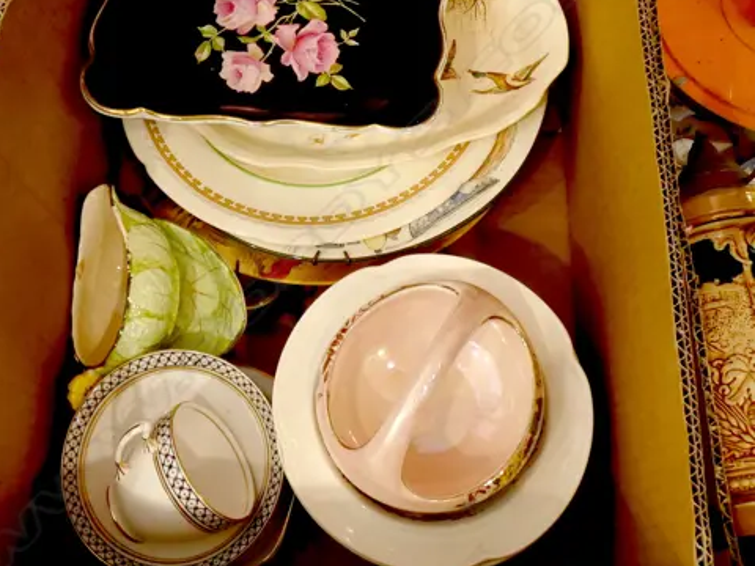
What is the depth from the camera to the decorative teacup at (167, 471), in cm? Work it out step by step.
Edge pixels: (107, 488), (258, 488)
Actual span across the line of sight ≈ 7.9 cm
Span in pixels = 258 - 107 = 151 px
Focal length ≈ 930 px
Depth = focal length * actual span / span in pixels = 930 * 7.9 / 151 = 48.7 cm
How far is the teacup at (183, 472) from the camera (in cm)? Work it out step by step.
Edge pixels: (108, 486), (258, 486)
Actual span across the line of sight ≈ 7.8 cm
Span in pixels = 258 - 108 = 150 px
Depth = focal length * actual span / span in pixels = 930 * 7.8 / 150 = 48.4 cm
